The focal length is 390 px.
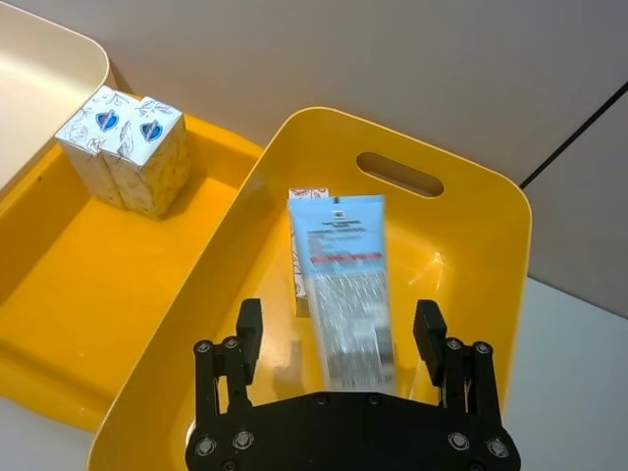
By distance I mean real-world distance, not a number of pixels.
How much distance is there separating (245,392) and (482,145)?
0.247m

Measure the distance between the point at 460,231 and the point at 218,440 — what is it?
309 mm

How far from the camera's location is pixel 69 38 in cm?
37.5

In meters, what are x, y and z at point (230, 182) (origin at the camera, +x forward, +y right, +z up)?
(0.392, -0.087, 0.054)

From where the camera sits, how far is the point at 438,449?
10.8 cm

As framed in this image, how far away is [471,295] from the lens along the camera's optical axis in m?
0.328

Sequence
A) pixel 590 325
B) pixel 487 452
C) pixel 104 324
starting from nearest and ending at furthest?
pixel 487 452 < pixel 104 324 < pixel 590 325

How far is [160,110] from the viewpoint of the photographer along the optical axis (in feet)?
1.008

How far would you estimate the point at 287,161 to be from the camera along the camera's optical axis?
335mm

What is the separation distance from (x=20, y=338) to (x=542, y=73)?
1.417 ft

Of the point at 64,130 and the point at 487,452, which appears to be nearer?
the point at 487,452

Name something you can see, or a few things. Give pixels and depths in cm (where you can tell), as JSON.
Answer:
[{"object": "carton", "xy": [298, 256]}, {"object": "deep yellow bin", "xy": [490, 294], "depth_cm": 29.8}]

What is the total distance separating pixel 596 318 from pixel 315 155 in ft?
1.074

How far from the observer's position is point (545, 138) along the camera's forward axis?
0.261 meters

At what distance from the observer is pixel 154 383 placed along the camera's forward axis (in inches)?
9.49

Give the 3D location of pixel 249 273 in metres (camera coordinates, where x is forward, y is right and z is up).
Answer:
(0.357, -0.061, -0.035)

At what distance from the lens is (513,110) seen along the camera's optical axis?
0.253 m

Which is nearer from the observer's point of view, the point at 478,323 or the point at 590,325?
the point at 478,323
